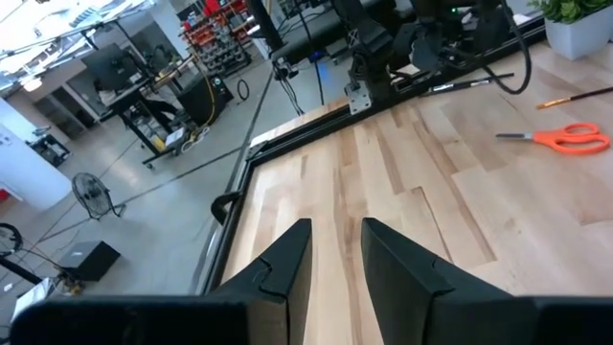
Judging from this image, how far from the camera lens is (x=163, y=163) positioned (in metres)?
4.42

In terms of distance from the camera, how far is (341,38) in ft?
3.30

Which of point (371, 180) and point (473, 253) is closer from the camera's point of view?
point (473, 253)

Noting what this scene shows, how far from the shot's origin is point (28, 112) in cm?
508.3

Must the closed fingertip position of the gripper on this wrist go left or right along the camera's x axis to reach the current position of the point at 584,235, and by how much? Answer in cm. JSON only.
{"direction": "right", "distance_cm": 26.9}

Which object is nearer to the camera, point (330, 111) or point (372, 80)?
point (372, 80)

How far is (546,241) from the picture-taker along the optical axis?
324mm

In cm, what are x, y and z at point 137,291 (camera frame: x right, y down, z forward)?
(-128.3, 86.9, 229.7)

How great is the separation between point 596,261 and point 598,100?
0.27 metres

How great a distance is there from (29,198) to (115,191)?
1442 mm

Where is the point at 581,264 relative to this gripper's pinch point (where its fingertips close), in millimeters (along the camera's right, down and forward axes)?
(251, 67, 184)

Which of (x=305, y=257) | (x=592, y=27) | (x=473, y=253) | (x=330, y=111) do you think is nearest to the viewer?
(x=305, y=257)

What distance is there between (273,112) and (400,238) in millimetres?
3820

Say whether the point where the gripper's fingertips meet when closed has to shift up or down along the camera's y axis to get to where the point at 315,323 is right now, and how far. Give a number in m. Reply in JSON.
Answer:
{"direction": "down", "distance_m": 0.166}

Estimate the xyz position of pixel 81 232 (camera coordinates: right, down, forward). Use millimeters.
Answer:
(-2874, 721, 3879)

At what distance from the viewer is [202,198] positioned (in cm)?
294.3

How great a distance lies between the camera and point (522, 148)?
1.415 ft

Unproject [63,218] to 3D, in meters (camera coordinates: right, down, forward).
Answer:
(-3.755, 0.652, 4.691)

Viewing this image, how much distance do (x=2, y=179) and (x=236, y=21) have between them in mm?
4340

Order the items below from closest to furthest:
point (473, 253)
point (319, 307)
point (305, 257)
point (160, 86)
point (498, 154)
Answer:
point (305, 257), point (473, 253), point (319, 307), point (498, 154), point (160, 86)

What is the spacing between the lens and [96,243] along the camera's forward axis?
273.2 centimetres

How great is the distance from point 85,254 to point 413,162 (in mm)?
3098

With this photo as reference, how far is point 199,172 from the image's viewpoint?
11.563 ft

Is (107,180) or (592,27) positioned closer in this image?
(592,27)

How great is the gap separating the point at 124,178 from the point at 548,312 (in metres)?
5.50

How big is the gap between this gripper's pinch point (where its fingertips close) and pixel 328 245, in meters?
0.38

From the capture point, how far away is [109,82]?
370.2 centimetres
